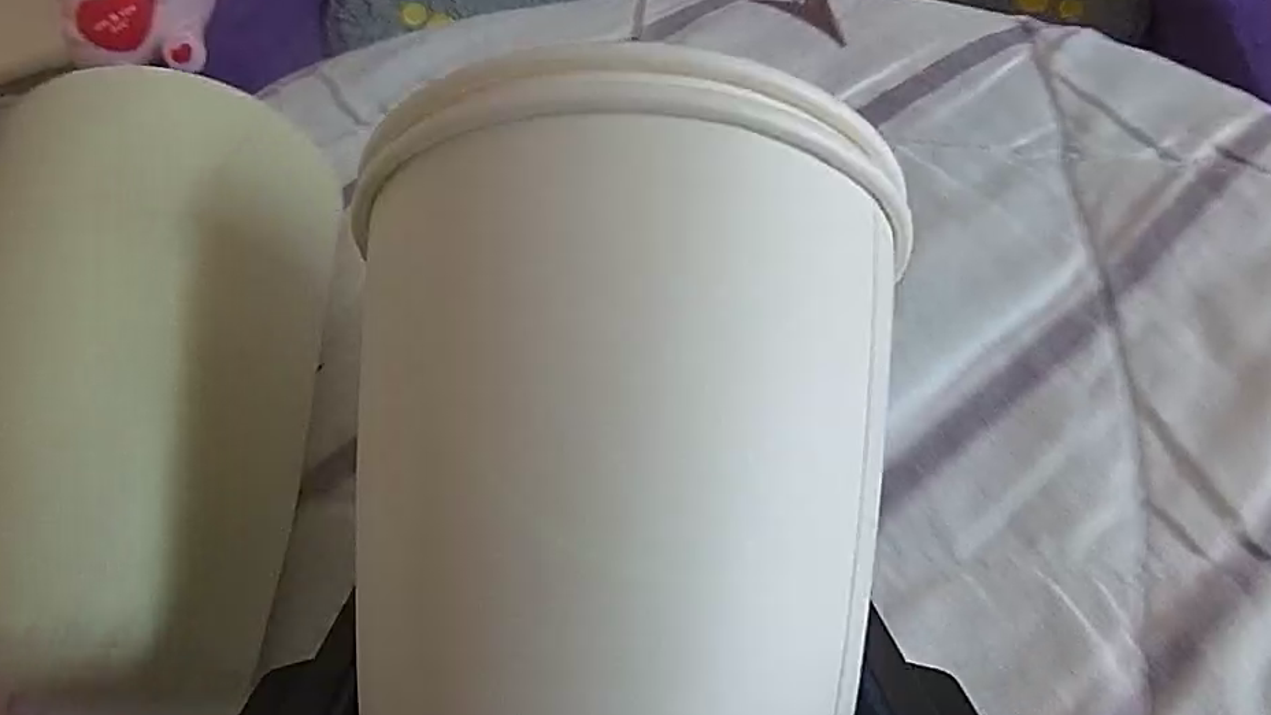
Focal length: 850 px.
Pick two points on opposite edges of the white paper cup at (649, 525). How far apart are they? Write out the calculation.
Real size ≈ 5.6 cm
Opposite edges: (359, 525), (875, 525)
Size in the image = 875 - 359 = 516 px
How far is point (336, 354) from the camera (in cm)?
17.4
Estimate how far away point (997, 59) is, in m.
0.189
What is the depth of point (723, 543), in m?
0.077
